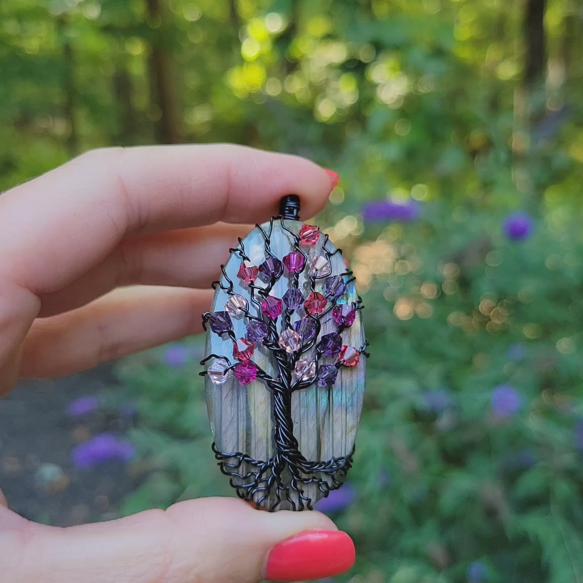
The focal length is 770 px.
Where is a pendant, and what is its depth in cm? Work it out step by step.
Pixel: (284, 365)
Endpoints: (284, 507), (287, 197)
Apparent size = √((287 - 284)² + (507 - 197)²) = 310 px
Physical size ≈ 5.7 cm
Depth = focal length · physical size / apparent size = 770 · 5.7 / 310 = 14.2 cm
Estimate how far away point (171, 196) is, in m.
0.163
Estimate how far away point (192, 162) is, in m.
0.164
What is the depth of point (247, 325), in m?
0.141
